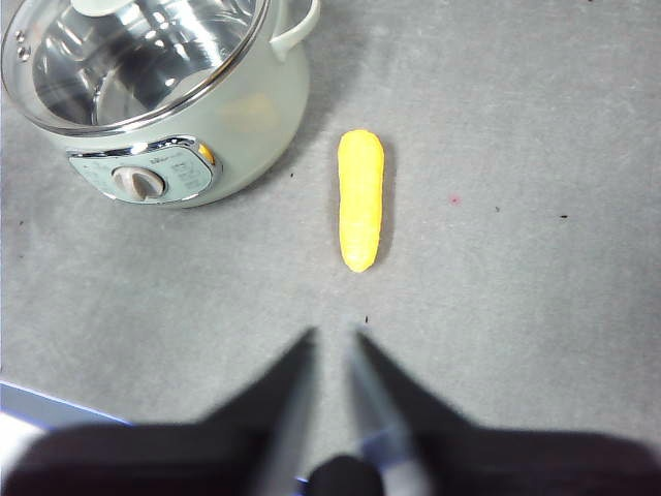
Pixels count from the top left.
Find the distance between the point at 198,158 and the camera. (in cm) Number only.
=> 37.2
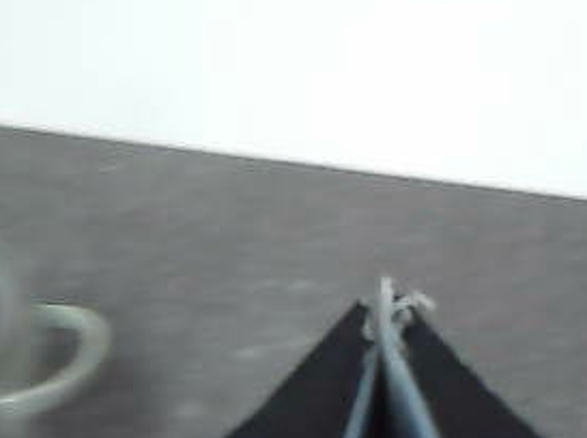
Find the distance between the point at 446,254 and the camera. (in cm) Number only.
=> 76.5
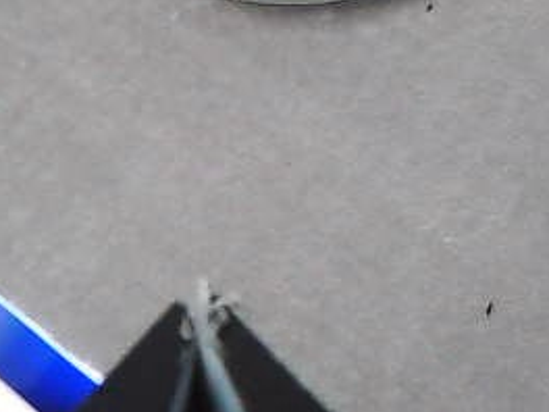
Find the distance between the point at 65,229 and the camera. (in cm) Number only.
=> 46.6
